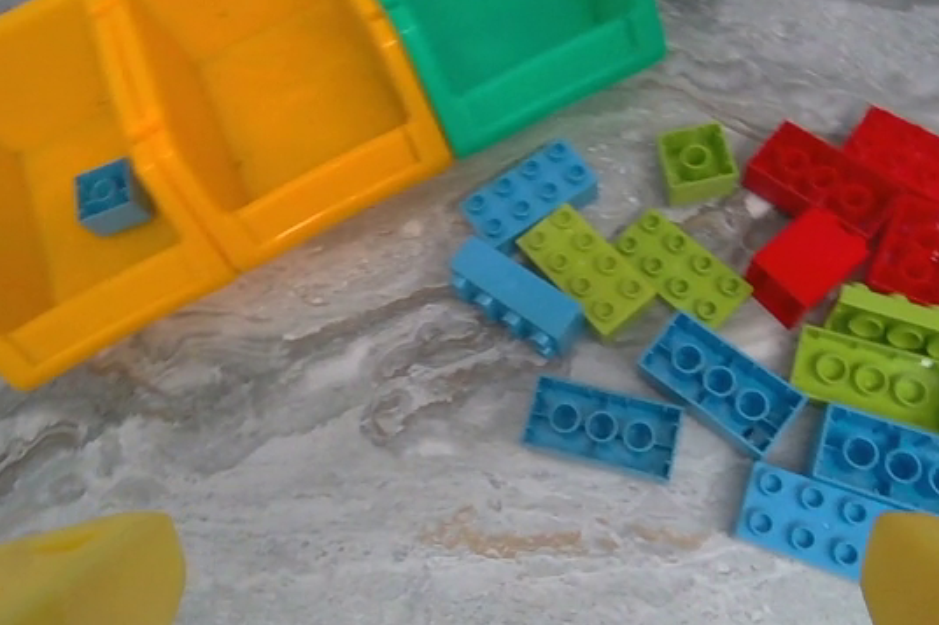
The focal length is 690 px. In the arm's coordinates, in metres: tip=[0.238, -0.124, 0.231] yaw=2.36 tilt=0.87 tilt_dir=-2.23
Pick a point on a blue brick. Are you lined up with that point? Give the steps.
Blue brick: at (729, 393)
Going straight down, the gripper lands at: (593, 581)
Offset right in the image ≈ 0.062 m
Offset up in the image ≈ 0.073 m
Image right, in the arm's axes = (cos(yaw), sin(yaw)) = (cos(2.36), sin(2.36)) = (-0.710, 0.704)
Image up, in the arm's axes = (-sin(yaw), cos(yaw)) = (-0.704, -0.710)
Move = offset right × image right + offset up × image up = 0.062 × (-0.710, 0.704) + 0.073 × (-0.704, -0.710) = (-0.095, -0.008) m
Target = tip + move = (0.238, -0.124) + (-0.095, -0.008) = (0.143, -0.132) m
Length of the move = √((-0.095)² + (-0.008)²) = 0.095 m
Lined up (within 0.02 m)? 0.095 ≥ 0.02, so no
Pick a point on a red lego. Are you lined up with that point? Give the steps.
Red lego: at (810, 258)
Going straight down, the gripper lands at: (593, 581)
Offset right in the image ≈ 0.101 m
Offset up in the image ≈ 0.127 m
Image right, in the arm's axes = (cos(yaw), sin(yaw)) = (cos(2.36), sin(2.36)) = (-0.710, 0.704)
Image up, in the arm's axes = (-sin(yaw), cos(yaw)) = (-0.704, -0.710)
Move = offset right × image right + offset up × image up = 0.101 × (-0.710, 0.704) + 0.127 × (-0.704, -0.710) = (-0.161, -0.019) m
Target = tip + move = (0.238, -0.124) + (-0.161, -0.019) = (0.077, -0.143) m
Length of the move = √((-0.161)² + (-0.019)²) = 0.162 m
Lined up (within 0.02 m)? 0.162 ≥ 0.02, so no
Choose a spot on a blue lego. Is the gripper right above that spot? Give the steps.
Blue lego: at (554, 179)
Going straight down, the gripper lands at: (593, 581)
Offset right in the image ≈ -0.008 m
Offset up in the image ≈ 0.183 m
Image right, in the arm's axes = (cos(yaw), sin(yaw)) = (cos(2.36), sin(2.36)) = (-0.710, 0.704)
Image up, in the arm's axes = (-sin(yaw), cos(yaw)) = (-0.704, -0.710)
Move = offset right × image right + offset up × image up = -0.008 × (-0.710, 0.704) + 0.183 × (-0.704, -0.710) = (-0.123, -0.136) m
Target = tip + move = (0.238, -0.124) + (-0.123, -0.136) = (0.115, -0.260) m
Length of the move = √((-0.123)² + (-0.136)²) = 0.183 m
Lined up (within 0.02 m)? 0.183 ≥ 0.02, so no
